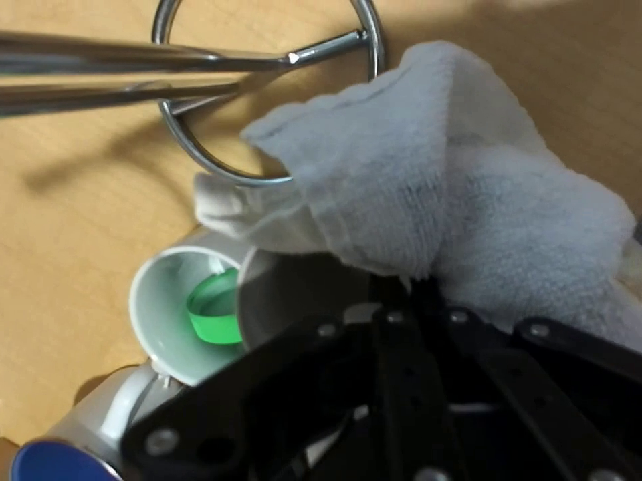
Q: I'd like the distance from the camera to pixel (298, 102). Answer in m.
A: Its depth is about 0.271 m.
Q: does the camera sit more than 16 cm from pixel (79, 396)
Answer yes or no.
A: Yes.
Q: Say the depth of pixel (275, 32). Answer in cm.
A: Roughly 26.4 cm.
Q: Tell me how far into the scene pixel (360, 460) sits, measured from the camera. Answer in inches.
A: Estimated at 3.3 in.
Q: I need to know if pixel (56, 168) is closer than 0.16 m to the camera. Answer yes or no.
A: No.
